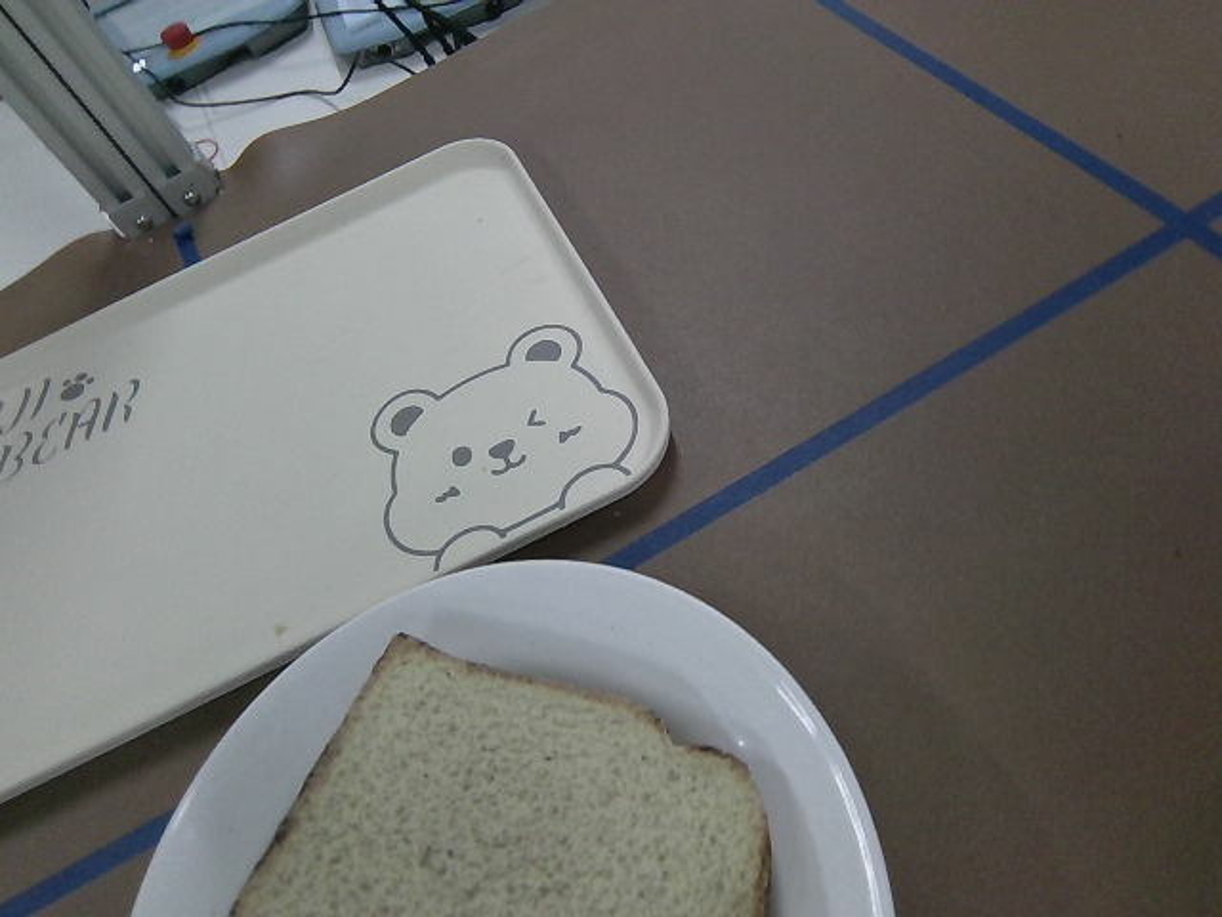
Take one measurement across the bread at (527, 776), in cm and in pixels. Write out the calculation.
Real span ≈ 12.7 cm
Edges: (310, 776), (749, 776)
Span in the image = 749 - 310 = 439 px
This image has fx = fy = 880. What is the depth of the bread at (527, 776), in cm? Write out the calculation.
Depth = focal length · real span / span in the image = 880 · 12.7 / 439 = 25.5 cm
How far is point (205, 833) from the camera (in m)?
0.278
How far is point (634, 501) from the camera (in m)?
0.352
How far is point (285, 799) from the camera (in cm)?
28.6
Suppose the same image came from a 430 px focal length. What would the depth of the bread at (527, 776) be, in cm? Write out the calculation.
Depth = focal length · real span / span in the image = 430 · 12.7 / 439 = 12.4 cm
